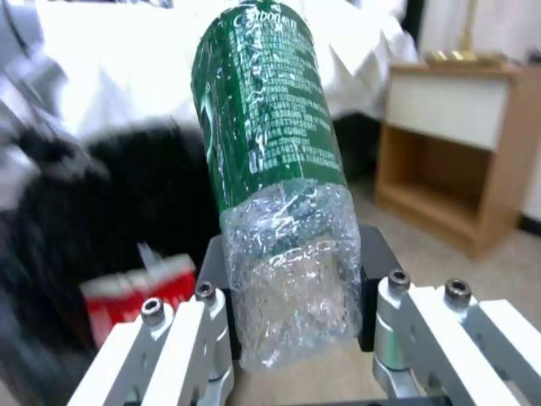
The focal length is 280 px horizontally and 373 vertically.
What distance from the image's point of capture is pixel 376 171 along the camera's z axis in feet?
4.79

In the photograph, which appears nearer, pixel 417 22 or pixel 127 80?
pixel 127 80

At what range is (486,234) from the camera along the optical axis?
2.887 feet

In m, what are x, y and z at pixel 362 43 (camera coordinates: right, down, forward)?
(0.274, -0.353, 0.827)

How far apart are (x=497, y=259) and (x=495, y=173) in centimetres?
22.3

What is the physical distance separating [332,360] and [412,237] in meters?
0.56

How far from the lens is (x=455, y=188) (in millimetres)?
1138

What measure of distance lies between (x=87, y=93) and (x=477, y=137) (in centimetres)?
101.8

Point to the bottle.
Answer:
(276, 169)

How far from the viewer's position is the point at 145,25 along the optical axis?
62.7cm

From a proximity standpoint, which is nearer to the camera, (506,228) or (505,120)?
(505,120)

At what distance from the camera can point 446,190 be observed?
113.1 cm

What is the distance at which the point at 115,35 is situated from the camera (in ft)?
1.94

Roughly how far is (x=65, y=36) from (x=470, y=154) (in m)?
1.32

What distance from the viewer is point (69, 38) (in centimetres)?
55.2

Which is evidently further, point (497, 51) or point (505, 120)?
point (497, 51)

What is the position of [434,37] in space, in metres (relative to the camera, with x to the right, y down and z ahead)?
(0.698, -0.520, 1.168)

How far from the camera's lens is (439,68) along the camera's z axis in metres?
0.86
